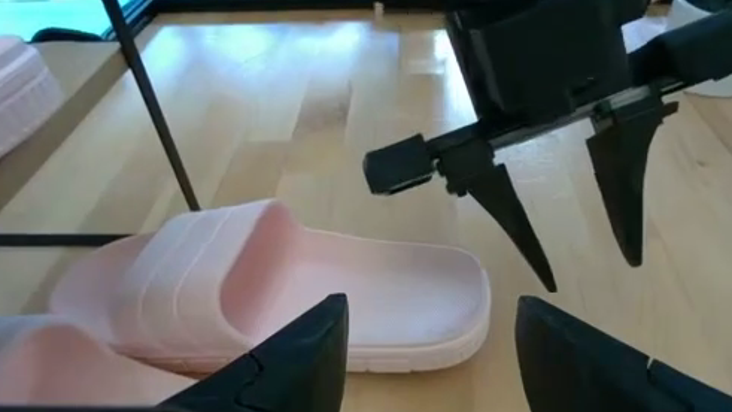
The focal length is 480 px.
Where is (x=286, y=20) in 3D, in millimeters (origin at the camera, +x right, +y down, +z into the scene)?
(-104, -246, 658)

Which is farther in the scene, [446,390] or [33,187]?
[33,187]

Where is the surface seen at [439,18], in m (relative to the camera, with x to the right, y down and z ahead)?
(0.097, -0.245, 0.641)

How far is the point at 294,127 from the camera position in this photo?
462mm

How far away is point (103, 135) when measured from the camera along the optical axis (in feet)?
1.551

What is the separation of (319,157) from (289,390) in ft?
1.201

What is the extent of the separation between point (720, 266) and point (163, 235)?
354mm

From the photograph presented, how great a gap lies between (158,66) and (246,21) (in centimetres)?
14.4

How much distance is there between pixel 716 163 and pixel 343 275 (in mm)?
325

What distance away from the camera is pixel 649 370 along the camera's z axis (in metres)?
0.067

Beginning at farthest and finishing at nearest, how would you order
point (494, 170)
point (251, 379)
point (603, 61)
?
1. point (494, 170)
2. point (603, 61)
3. point (251, 379)

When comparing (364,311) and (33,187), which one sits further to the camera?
(33,187)

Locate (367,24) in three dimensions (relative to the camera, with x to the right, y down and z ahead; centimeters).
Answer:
(0.3, -23.2, 63.3)

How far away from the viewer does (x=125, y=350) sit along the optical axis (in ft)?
0.836

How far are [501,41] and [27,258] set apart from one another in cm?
35.0

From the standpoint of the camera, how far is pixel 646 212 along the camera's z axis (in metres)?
0.348

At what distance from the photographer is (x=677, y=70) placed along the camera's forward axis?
0.212 meters

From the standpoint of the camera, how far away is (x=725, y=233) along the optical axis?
326mm

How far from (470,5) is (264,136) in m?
0.271

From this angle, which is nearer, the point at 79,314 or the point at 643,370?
the point at 643,370

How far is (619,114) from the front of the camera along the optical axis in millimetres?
220

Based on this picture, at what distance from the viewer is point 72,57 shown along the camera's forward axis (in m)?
0.240

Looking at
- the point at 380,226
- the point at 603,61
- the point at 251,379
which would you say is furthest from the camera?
the point at 380,226
